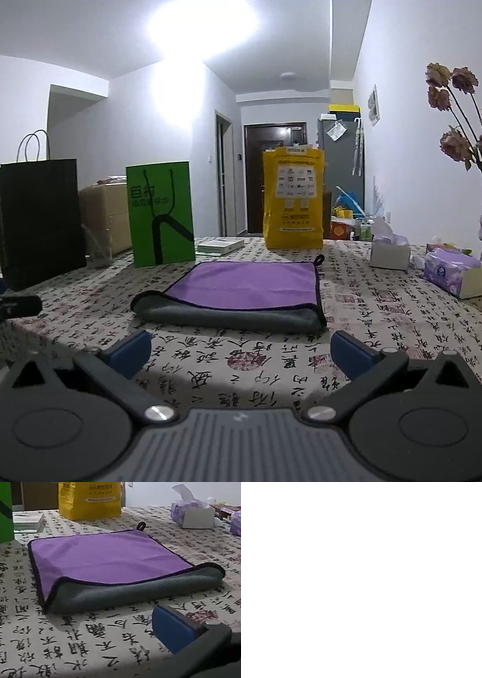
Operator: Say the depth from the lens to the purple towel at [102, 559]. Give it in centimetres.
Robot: 53
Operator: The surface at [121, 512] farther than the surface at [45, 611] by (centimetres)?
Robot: 60
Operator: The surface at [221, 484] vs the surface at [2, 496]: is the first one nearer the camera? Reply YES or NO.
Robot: NO.
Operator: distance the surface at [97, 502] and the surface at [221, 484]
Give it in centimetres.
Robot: 70
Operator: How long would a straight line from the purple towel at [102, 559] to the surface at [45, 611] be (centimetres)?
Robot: 20
